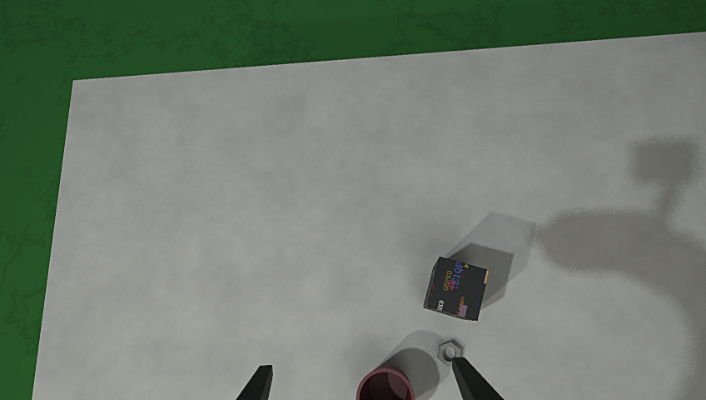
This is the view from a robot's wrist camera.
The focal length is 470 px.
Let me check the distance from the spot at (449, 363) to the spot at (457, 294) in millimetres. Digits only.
136
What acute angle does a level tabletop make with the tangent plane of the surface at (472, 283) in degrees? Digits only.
0
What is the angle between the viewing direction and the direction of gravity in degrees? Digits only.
15
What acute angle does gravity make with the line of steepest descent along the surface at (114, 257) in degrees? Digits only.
90
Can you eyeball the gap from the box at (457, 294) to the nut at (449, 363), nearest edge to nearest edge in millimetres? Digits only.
30
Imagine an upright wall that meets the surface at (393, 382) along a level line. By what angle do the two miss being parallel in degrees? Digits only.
90
